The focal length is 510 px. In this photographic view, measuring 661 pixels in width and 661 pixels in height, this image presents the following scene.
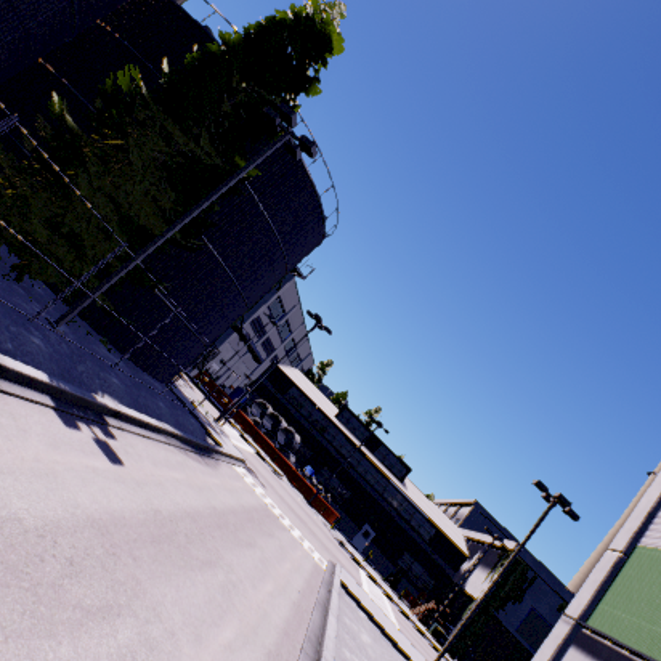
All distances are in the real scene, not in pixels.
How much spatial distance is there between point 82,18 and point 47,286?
11.1 m

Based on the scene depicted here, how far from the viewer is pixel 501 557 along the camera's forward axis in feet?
171

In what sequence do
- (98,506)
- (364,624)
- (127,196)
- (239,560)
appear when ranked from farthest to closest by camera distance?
1. (364,624)
2. (127,196)
3. (239,560)
4. (98,506)

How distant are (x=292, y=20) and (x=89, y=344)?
1442 centimetres

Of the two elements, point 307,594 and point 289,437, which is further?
point 289,437

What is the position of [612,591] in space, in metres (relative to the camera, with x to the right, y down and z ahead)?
(8.24, 7.49, 16.25)

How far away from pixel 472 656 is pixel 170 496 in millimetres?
51427

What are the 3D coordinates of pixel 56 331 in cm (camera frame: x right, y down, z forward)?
(-818, -7, 1535)

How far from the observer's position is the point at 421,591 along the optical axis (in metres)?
56.6

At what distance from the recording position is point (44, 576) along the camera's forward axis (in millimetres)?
5899

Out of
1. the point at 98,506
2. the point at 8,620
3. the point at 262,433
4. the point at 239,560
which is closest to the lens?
the point at 8,620

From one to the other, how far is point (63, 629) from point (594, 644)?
14795 millimetres

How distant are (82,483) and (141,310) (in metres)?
15.1

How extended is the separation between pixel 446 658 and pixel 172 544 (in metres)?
40.1

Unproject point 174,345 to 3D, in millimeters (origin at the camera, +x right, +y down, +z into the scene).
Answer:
(-7706, 578, 25389)

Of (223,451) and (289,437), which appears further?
(289,437)

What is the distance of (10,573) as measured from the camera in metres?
5.45

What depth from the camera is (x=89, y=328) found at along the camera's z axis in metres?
21.1

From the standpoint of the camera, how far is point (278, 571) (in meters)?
16.3

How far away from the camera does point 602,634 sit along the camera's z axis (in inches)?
576

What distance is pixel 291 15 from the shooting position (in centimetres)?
1970

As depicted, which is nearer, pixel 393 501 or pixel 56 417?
pixel 56 417

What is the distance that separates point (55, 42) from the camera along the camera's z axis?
1299cm
